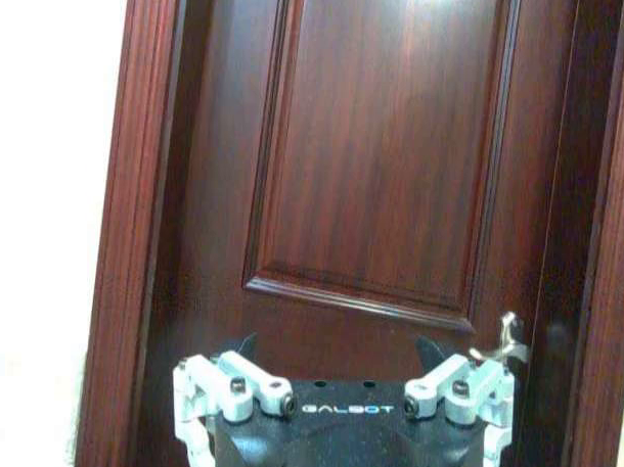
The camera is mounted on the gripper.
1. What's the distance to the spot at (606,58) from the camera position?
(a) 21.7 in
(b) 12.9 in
a
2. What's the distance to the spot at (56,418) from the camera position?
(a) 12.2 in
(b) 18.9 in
b
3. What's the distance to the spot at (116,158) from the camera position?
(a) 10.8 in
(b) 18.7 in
b
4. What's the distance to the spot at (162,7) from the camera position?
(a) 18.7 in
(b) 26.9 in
a
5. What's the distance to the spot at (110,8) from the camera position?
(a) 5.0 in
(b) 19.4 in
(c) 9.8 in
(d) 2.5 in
b
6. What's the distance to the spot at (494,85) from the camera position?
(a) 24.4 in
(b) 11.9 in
a
